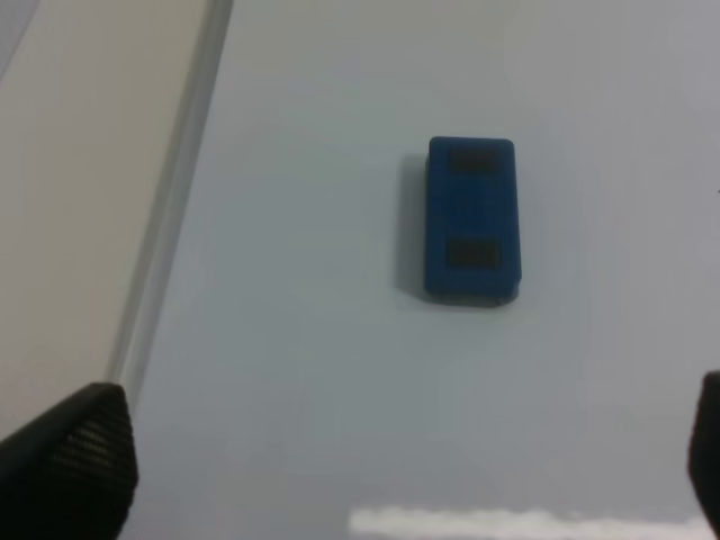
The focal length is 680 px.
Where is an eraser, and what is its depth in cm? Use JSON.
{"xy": [471, 221], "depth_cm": 41.9}
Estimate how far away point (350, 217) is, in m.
0.451
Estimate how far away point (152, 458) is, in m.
0.376
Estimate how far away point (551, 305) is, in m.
0.416
